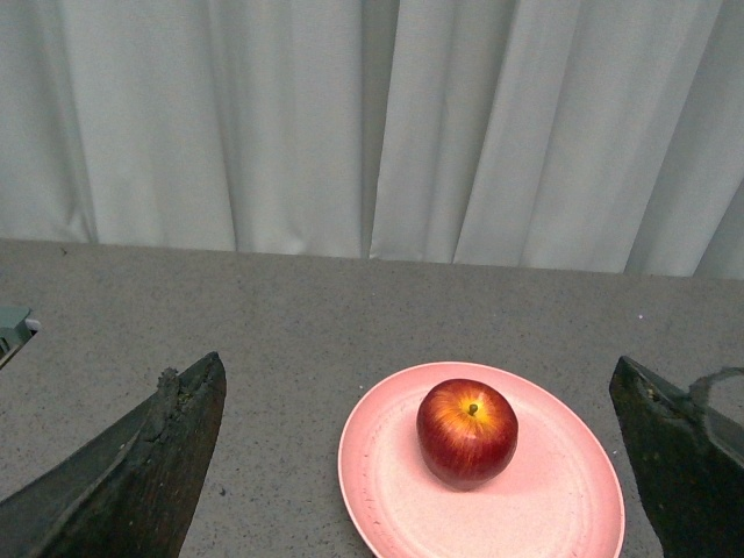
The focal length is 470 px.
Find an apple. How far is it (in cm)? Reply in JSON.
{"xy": [466, 421], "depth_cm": 35.6}
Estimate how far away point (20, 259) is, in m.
0.643
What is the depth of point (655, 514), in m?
0.086
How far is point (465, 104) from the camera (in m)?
0.583
